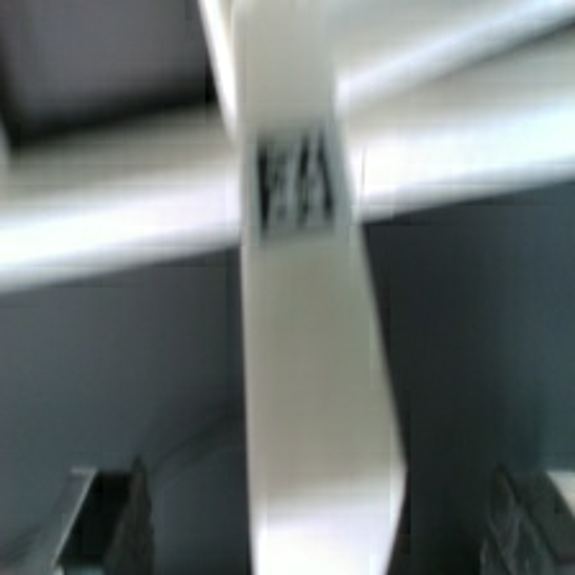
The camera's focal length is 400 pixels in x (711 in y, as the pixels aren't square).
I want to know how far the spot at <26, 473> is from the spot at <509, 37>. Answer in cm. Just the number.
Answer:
40.3
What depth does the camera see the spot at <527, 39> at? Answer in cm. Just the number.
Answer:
17.6
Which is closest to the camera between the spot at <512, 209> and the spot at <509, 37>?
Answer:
spot at <509, 37>
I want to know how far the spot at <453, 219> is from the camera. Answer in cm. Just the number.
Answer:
24.6
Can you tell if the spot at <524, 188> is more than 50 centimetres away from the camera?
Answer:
no
